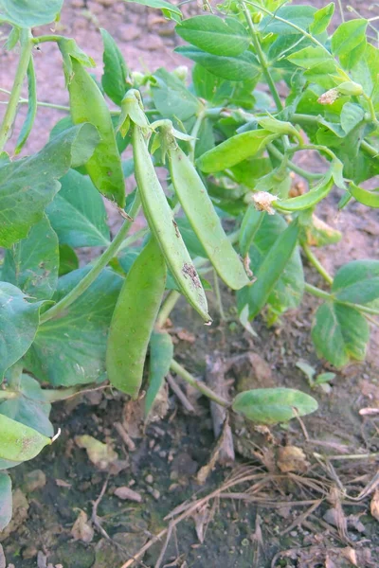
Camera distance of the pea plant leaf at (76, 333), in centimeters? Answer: 35.5
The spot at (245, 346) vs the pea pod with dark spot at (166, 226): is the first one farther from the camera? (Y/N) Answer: Y
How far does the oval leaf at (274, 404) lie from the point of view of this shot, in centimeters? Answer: 37.6
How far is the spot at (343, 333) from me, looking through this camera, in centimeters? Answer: 41.1
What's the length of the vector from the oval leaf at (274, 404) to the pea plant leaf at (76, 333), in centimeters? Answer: 8.7
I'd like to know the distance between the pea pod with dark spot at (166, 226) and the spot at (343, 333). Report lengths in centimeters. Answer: 15.2
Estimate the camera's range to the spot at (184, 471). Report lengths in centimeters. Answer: 38.2
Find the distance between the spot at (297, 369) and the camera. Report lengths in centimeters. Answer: 42.7
